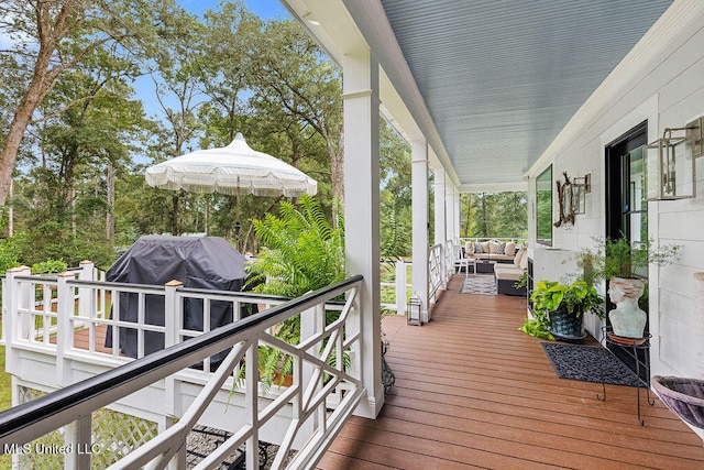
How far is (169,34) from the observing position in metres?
9.47

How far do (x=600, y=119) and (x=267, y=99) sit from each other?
9.20 m

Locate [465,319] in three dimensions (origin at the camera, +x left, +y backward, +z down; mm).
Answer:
(-1511, -4492, 1124)

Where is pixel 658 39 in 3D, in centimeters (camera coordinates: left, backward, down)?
(-209, -231, -134)

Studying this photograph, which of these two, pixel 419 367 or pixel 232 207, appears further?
pixel 232 207

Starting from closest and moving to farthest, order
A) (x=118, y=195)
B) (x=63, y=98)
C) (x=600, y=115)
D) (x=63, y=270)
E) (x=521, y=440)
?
(x=521, y=440) < (x=600, y=115) < (x=63, y=270) < (x=63, y=98) < (x=118, y=195)

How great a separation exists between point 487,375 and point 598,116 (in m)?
2.97

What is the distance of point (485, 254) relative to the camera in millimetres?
9938

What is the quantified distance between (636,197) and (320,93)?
27.6 ft

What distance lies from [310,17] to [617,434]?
294cm

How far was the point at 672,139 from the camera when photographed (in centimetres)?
207

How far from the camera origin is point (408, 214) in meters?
4.28

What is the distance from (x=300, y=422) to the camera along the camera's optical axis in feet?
5.11

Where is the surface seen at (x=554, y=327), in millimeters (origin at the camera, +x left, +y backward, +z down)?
(-2155, -3594, 981)

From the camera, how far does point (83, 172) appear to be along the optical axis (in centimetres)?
907

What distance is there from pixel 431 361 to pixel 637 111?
2660 mm

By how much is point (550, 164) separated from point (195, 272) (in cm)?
597

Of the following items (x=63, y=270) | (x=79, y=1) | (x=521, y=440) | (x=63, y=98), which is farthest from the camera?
(x=63, y=98)

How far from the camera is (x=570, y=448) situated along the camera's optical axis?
1.83m

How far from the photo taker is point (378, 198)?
230 centimetres

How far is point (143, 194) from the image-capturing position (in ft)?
37.2

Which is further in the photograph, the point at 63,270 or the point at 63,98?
the point at 63,98

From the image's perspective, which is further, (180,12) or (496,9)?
(180,12)
